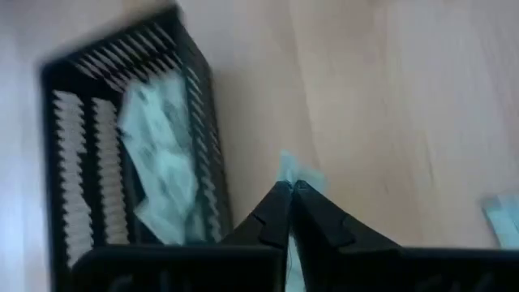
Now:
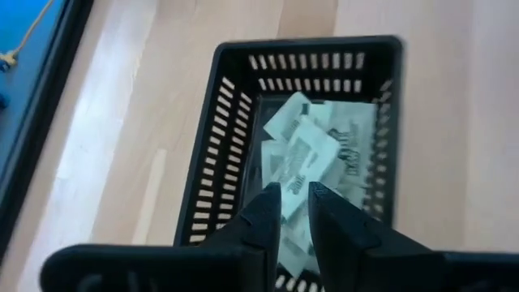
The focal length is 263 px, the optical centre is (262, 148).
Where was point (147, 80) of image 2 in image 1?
[31, 119]
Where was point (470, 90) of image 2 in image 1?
[295, 22]
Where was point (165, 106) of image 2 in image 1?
hidden
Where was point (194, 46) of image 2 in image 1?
hidden
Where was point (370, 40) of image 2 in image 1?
[155, 12]
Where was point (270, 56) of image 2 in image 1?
[93, 60]
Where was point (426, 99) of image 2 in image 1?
[260, 46]
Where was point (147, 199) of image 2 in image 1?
hidden
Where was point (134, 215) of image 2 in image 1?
hidden
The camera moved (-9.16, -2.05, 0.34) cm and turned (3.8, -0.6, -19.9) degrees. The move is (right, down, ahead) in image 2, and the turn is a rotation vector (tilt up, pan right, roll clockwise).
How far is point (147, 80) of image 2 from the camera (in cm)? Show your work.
Match in image 1: (31, 119)
Lens distortion: small
Corrected for the turn = (31, 119) rotated by (-3.8, 0.6, 19.9) degrees = (59, 62)
Disparity in x = 59 − 147 = -88 px
Pixels from centre = 59 − 262 = -203 px
Depth = (focal length × move right − pixels from centre × move ahead) ÷ disparity = (263 × (-9.16) − (-203) × 0.34) ÷ (-88) = (-2409.08 − (-69.02)) ÷ (-88) = -2340.06 ÷ (-88) = 26.6 cm
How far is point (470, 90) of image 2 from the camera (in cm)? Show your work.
Match in image 1: (295, 22)
Lens distortion: small
Corrected for the turn = (295, 22) rotated by (-3.8, 0.6, 19.9) degrees = (334, 61)
Disparity in x = 334 − 470 = -136 px
Pixels from centre = 334 − 262 = 72 px
Depth = (focal length × move right − pixels from centre × move ahead) ÷ disparity = (263 × (-9.16) − 72 × 0.34) ÷ (-136) = (-2409.08 − 24.48) ÷ (-136) = -2433.56 ÷ (-136) = 17.9 cm
